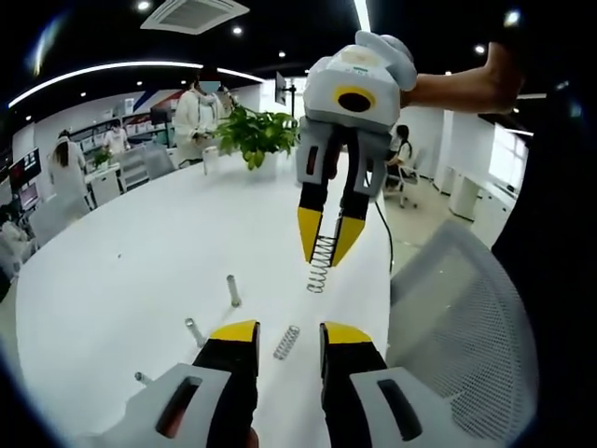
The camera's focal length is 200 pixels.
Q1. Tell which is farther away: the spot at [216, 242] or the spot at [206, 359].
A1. spot at [216, 242]

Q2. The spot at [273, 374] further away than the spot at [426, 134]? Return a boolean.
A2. False

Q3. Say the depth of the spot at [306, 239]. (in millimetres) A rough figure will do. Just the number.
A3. 164

